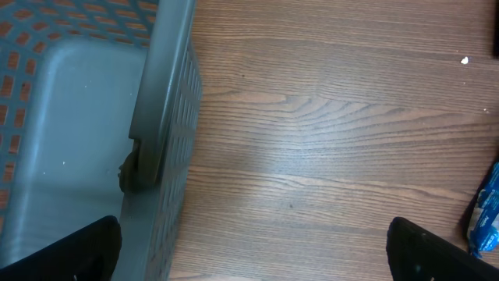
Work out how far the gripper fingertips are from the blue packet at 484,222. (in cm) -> The gap is 45.0 centimetres.
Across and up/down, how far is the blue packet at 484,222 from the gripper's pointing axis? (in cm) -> Shift 34.5 centimetres to the right and 19.8 centimetres down.
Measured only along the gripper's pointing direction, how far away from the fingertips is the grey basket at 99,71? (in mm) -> Around 324 millimetres to go.
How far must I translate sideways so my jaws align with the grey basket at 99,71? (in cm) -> Estimate: 23.5 centimetres to the left.
